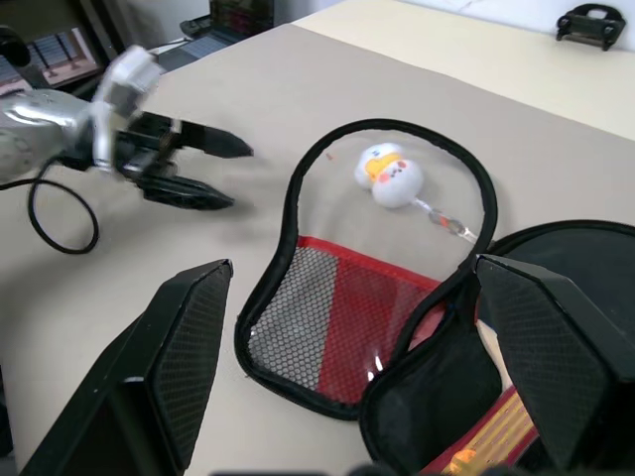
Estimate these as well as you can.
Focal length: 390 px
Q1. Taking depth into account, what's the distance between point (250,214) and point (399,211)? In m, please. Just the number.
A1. 0.144

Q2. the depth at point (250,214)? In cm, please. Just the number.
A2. 38.9

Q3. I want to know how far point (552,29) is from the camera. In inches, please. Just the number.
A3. 24.2

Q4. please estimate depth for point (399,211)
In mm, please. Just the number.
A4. 371

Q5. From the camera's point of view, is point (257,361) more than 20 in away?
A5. no

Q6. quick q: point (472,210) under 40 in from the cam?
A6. yes

